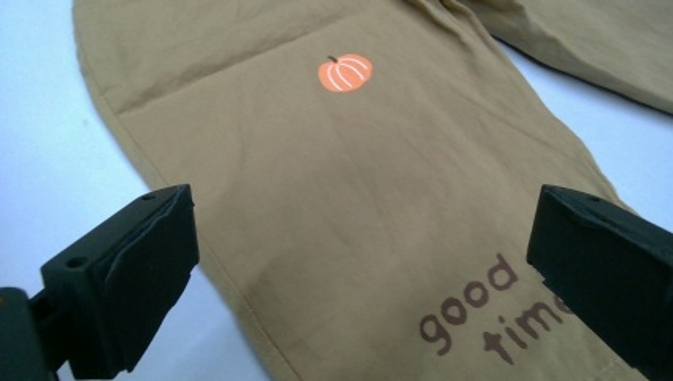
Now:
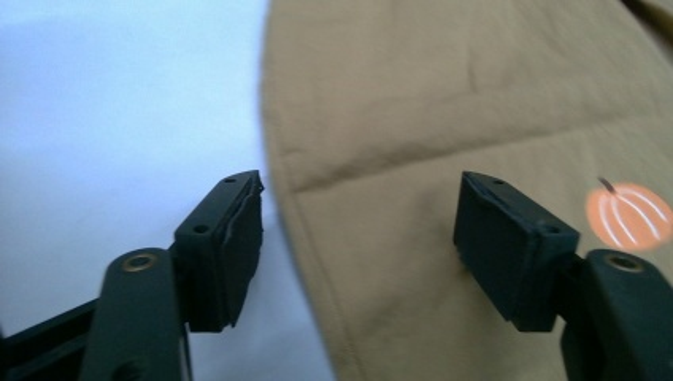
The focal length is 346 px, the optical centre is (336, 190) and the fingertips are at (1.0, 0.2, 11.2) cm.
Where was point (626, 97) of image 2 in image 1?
[337, 5]
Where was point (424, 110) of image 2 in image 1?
[206, 41]
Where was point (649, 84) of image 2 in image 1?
out of view
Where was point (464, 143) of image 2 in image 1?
[234, 57]
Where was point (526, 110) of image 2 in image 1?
[272, 26]
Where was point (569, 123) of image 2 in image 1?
[305, 28]
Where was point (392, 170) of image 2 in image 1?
[187, 86]
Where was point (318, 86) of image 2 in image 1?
[123, 45]
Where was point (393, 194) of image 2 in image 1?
[191, 98]
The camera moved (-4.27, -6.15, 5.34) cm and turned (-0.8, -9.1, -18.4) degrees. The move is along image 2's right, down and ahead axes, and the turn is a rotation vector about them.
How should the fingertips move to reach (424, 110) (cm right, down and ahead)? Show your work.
Same point in image 1: (206, 41)
Lens distortion: small
With the camera's turn undone = (206, 41) rotated by (0.8, 9.1, 18.4) degrees = (316, 17)
Disparity in x = 316 - 424 = -108 px
Pixels from centre = 316 - 336 = -20 px
Depth = (focal length * move right - pixels from centre * move ahead) / disparity = (346 * (-4.27) - (-20) * 5.34) / (-108) = (-1477.42 - (-106.8)) / (-108) = -1370.62 / (-108) = 12.7 cm
Right of the camera = (x - centre x) * depth / focal length = (424 - 336) * 12.7 / 346 = 3.2 cm
Down from the camera = (y - centre y) * depth / focal length = (110 - 190) * 12.7 / 346 = -2.9 cm
From the fingertips = (right, down, depth) - fingertips = (3.2, -2.9, 12.7) - (1.0, 0.2, 11.2) = (2.2, -3.1, 1.5) cm
Between the fingers? no
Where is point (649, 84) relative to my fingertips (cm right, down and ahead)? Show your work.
Same point in image 1: out of view, so can't triangulate
Estimated depth: about 14.3 cm
Right of the camera: about 13.1 cm
Down from the camera: about -4.4 cm
From the fingertips = (right, down, depth) - fingertips = (13.1, -4.4, 14.3) - (1.0, 0.2, 11.2) = (12.1, -4.6, 3.1) cm
Between the fingers? no
